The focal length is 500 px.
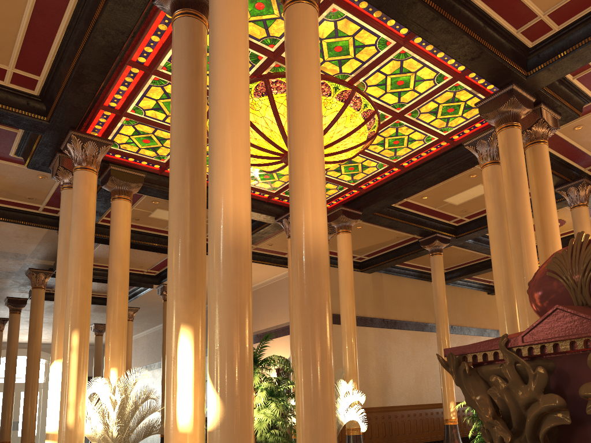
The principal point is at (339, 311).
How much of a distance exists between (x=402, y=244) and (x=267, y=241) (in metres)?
4.18

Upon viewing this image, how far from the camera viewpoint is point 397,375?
17.5m

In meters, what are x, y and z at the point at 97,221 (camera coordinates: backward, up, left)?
(-12.29, 2.18, 5.84)

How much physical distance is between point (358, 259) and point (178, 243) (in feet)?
40.6

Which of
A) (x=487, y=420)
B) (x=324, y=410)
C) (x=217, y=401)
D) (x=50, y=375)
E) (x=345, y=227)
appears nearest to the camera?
(x=487, y=420)

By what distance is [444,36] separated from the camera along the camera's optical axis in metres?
6.36

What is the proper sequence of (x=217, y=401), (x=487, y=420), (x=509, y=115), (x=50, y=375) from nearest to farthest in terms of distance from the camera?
(x=487, y=420)
(x=217, y=401)
(x=509, y=115)
(x=50, y=375)

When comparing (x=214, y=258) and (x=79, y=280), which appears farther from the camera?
(x=79, y=280)

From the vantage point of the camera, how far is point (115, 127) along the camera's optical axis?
8344 millimetres

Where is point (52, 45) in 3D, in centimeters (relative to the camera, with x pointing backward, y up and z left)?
(-653, 346, 373)

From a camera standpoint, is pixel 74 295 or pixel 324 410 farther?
pixel 74 295

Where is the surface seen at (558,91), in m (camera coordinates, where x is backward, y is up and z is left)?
(-7.88, 3.45, -3.46)

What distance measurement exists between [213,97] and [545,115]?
589 cm

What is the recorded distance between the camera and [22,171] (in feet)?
31.8

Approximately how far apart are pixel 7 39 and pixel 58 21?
0.81 metres

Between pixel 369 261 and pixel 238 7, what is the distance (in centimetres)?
1260

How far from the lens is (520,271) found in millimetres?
7148

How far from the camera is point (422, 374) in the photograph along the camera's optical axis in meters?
18.3

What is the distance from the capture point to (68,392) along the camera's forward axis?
7.34m

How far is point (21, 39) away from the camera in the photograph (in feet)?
20.9

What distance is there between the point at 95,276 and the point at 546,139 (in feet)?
44.9

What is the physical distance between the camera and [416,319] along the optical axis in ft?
61.3
